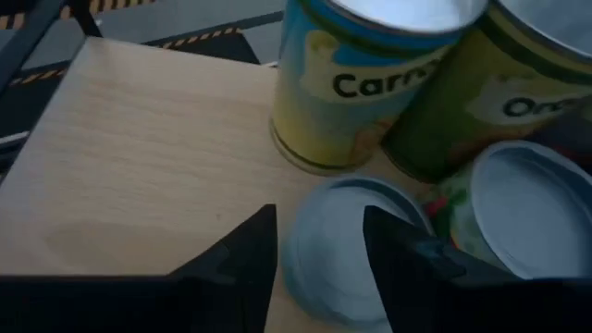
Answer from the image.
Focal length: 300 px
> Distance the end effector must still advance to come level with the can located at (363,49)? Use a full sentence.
The forward distance from the fingertips along the approach axis to the can located at (363,49) is 0.3 inches.
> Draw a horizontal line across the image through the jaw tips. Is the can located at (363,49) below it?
No.
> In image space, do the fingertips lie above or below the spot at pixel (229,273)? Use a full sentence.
The fingertips appear above the spot at pixel (229,273) in the image.
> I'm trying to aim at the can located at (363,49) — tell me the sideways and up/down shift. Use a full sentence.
Depth aside, aligning with the can located at (363,49) needs a move of 0.4 inches to the right and 2.3 inches up.
